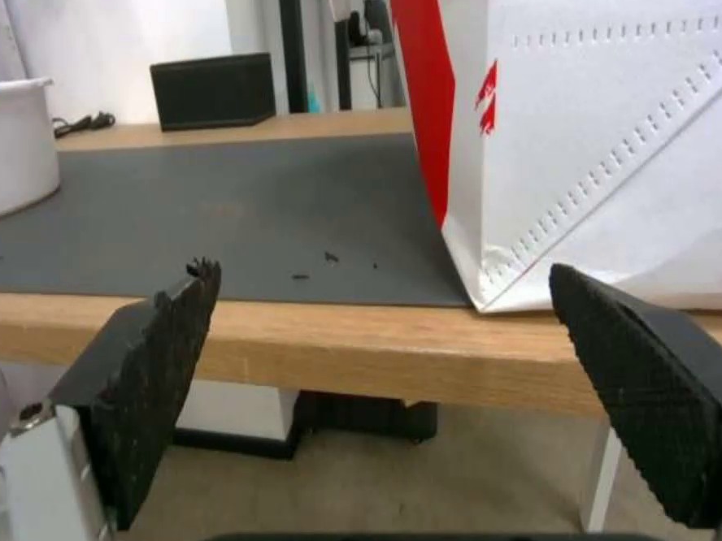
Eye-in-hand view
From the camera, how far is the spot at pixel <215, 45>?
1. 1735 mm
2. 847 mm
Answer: 2. 847 mm
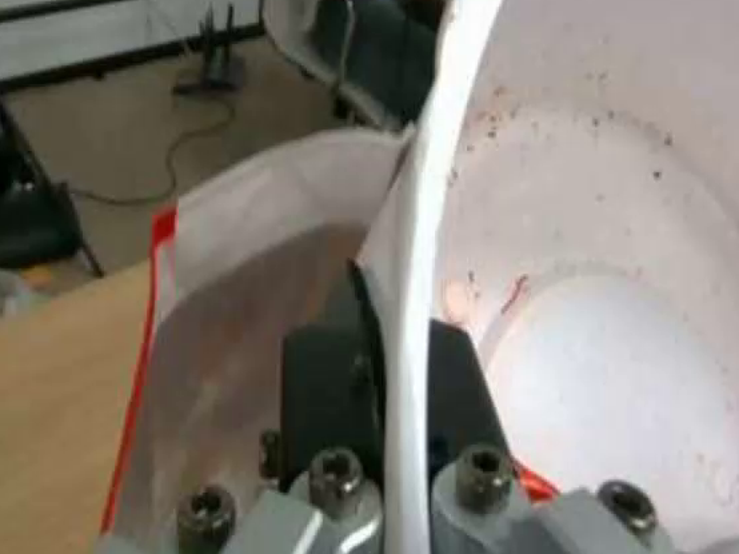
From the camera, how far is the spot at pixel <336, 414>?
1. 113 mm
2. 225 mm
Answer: 1. 113 mm
